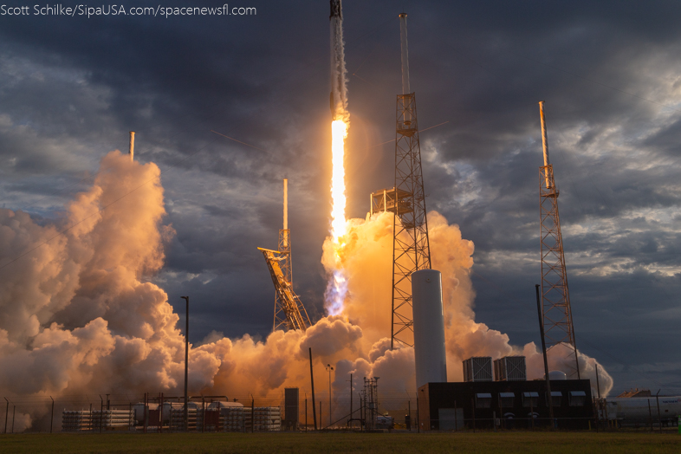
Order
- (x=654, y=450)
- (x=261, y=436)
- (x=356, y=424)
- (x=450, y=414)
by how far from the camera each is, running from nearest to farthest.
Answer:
(x=654, y=450) → (x=261, y=436) → (x=450, y=414) → (x=356, y=424)

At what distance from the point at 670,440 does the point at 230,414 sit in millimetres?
45957

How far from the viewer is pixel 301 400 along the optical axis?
240 ft

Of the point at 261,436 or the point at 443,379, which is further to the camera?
the point at 443,379

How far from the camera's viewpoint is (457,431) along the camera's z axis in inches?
1789

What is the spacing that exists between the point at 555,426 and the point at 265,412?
29.4 m

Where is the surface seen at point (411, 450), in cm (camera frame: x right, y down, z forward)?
(269, 840, 2197)

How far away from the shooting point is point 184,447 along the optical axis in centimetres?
2456

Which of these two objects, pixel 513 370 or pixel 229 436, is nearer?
pixel 229 436

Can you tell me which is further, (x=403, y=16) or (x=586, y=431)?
(x=403, y=16)

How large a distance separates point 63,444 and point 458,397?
3418 centimetres

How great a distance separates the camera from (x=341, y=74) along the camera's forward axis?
67.8 m

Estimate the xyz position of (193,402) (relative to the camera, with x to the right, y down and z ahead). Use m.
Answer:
(-17.46, 20.86, 69.38)

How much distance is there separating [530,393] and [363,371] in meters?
22.2

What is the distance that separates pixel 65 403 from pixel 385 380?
122ft

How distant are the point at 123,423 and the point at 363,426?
27.9 m

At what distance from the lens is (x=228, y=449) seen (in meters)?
23.2

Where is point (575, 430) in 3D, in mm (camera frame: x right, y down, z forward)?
(18492, 15972, 45875)

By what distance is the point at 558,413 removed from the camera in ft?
171

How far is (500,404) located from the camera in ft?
171

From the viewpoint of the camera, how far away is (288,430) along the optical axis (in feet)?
194

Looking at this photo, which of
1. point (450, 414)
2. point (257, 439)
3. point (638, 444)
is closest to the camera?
point (638, 444)

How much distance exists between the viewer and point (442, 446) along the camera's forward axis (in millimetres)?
24047
